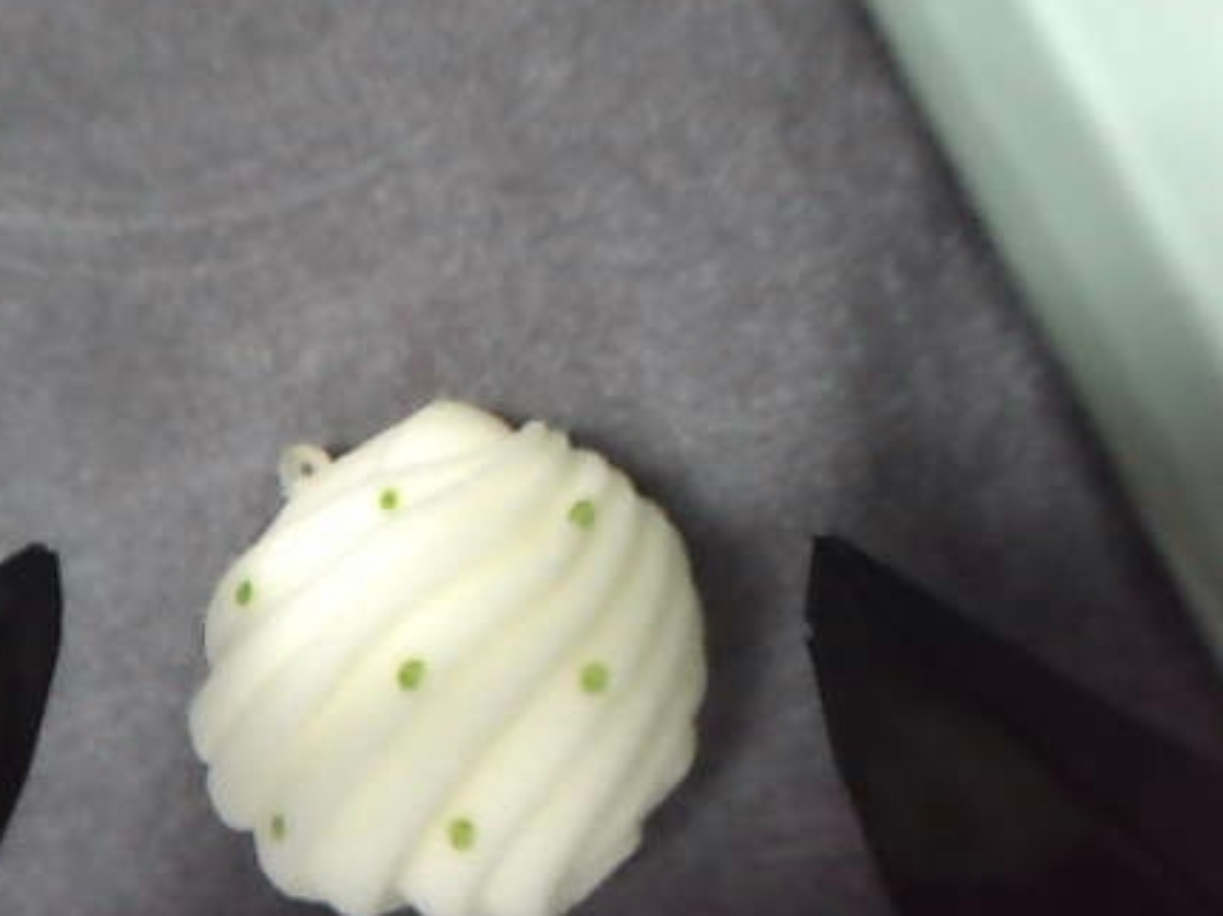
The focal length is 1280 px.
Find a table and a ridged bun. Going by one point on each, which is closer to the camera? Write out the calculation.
Table: pixel (160, 58), depth ~ 17.3 cm
Ridged bun: pixel (456, 667), depth ~ 12.7 cm
Compare the depths: 12.7 < 17.3
Answer: ridged bun
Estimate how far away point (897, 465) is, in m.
0.165
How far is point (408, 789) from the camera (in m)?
0.125
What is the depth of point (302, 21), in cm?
17.5
